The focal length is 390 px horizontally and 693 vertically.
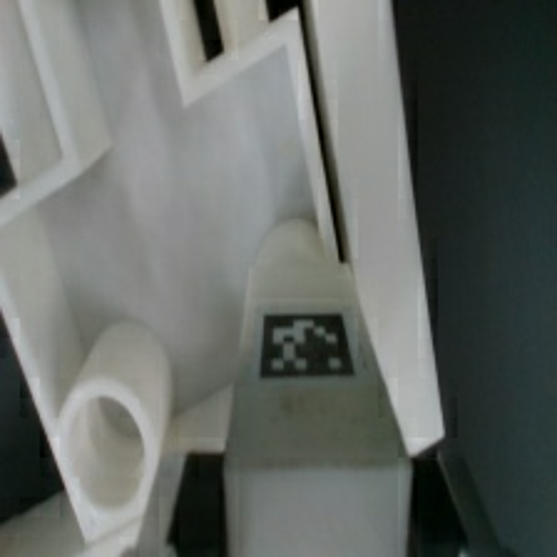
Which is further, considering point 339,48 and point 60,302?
point 60,302

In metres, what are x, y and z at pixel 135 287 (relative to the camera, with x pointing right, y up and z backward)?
(-0.057, -0.003, -0.152)

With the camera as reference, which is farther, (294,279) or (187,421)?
(187,421)

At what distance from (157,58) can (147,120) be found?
13 mm

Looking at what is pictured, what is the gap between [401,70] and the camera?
142mm

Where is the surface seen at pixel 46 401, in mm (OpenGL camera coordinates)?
(-80, -24, -133)

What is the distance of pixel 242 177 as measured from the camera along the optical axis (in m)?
0.146

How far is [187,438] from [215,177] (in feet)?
0.192

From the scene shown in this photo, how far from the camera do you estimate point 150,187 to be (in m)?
0.145

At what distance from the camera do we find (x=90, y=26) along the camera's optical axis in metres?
0.134

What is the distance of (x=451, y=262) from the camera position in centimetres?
15.7

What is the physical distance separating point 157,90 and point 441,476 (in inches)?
4.46

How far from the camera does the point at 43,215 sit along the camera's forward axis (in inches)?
5.71

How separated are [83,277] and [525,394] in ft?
0.606

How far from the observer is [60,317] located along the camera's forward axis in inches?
5.80

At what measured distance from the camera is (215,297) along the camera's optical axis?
0.154m

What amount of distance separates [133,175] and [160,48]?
2.8 centimetres

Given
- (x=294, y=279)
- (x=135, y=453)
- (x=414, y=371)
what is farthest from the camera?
(x=135, y=453)

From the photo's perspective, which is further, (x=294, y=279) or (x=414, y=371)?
(x=414, y=371)

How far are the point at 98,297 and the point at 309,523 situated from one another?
0.116 meters

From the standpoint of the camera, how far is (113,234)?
0.485ft

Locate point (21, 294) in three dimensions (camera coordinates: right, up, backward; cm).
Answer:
(-8.6, -0.4, -13.0)

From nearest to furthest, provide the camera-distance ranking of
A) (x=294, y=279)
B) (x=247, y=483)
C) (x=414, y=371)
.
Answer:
1. (x=247, y=483)
2. (x=294, y=279)
3. (x=414, y=371)
